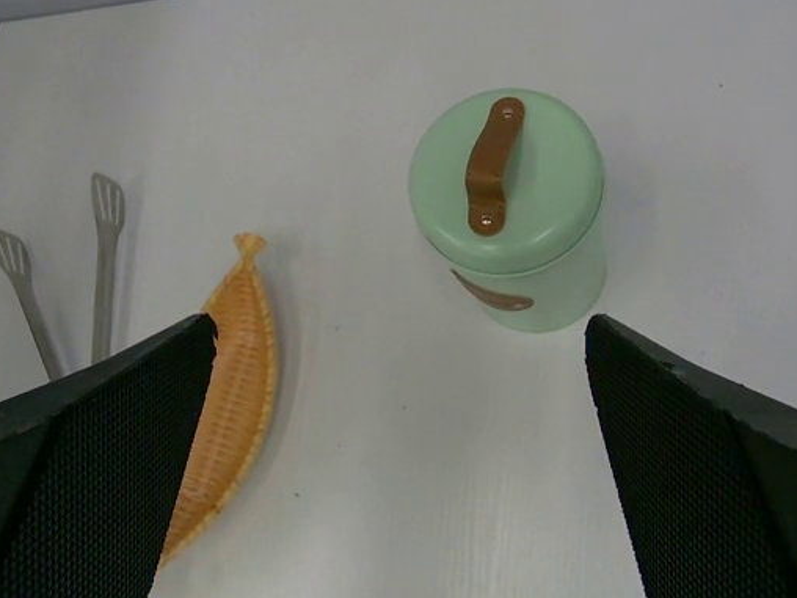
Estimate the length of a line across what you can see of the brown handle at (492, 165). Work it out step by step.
Physical span ≈ 2.1 cm
Edges: (467, 160), (508, 168)
Span in pixels = sqrt((508 - 467)^2 + (168 - 160)^2) = 42 px
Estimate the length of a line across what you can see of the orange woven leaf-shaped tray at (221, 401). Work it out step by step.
Physical span ≈ 21.9 cm
Edges: (210, 520), (260, 236)
Span in pixels = sqrt((260 - 210)^2 + (520 - 236)^2) = 288 px
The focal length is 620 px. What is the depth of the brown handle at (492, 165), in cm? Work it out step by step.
Depth = focal length * physical span / span in pixels = 620 * 2.1 / 42 = 31.0 cm
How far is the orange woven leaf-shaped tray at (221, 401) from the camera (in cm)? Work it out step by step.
Depth = focal length * physical span / span in pixels = 620 * 21.9 / 288 = 47.1 cm
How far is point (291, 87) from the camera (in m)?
0.62
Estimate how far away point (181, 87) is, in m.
0.68
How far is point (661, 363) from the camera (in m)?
0.11
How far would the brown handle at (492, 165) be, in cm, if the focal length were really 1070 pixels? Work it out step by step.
Depth = focal length * physical span / span in pixels = 1070 * 2.1 / 42 = 53.5 cm
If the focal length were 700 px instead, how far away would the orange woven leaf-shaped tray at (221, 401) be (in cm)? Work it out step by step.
Depth = focal length * physical span / span in pixels = 700 * 21.9 / 288 = 53.2 cm
